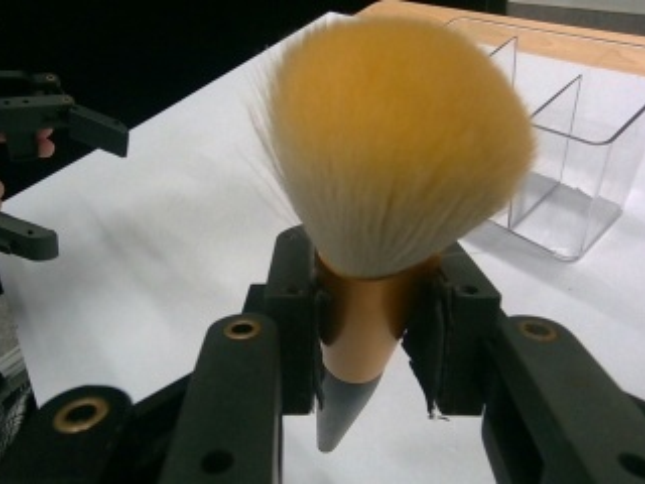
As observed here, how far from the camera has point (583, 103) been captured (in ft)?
0.826

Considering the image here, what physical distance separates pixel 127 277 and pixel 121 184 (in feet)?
0.450

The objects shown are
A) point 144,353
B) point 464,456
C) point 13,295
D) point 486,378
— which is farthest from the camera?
point 13,295

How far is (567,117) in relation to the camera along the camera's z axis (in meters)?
0.256

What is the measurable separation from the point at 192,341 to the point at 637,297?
26.4cm

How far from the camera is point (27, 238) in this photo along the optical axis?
8.80 inches

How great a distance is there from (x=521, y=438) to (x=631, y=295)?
0.221m

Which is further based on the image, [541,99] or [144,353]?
[144,353]

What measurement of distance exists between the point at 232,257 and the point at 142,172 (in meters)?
0.184

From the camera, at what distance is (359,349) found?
9.6 centimetres

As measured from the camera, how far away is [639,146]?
0.227 m

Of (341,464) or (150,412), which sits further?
(341,464)

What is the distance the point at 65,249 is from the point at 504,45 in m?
0.388

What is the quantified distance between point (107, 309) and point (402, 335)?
0.294m

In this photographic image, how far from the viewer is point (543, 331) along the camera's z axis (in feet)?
0.236

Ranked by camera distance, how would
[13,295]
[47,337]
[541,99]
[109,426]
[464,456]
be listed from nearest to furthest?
[109,426], [464,456], [541,99], [47,337], [13,295]

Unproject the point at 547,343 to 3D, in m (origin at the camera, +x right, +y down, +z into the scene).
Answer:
(0.035, 0.016, 0.068)

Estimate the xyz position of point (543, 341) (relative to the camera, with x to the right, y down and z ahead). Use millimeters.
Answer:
(35, 16, 68)

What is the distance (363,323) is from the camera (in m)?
0.090

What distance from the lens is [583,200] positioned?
22.4 cm

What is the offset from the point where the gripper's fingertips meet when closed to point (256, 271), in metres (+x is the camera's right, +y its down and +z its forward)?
(-0.055, 0.015, 0.204)

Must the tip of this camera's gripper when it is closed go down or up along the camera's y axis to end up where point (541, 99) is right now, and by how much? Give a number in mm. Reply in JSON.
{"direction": "up", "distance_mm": 95}

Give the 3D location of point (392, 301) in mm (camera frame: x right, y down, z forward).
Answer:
(14, 12, 87)

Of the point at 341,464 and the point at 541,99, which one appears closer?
the point at 341,464

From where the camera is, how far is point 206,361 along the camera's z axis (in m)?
0.064

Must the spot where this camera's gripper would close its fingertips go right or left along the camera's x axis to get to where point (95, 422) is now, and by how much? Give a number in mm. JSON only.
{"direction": "left", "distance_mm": 37}

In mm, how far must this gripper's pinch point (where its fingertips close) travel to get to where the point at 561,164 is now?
159
